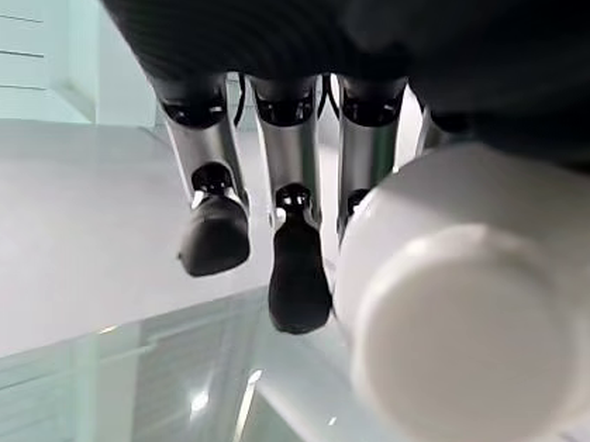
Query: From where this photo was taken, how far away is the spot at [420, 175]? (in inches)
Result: 3.5 inches
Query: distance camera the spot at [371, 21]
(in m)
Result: 0.063 metres
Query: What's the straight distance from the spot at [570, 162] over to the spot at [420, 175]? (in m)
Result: 0.027 metres
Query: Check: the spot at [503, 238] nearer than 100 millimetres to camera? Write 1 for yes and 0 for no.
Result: 1
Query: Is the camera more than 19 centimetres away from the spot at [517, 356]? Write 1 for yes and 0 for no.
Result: 0
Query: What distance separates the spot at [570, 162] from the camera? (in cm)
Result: 6.9 centimetres
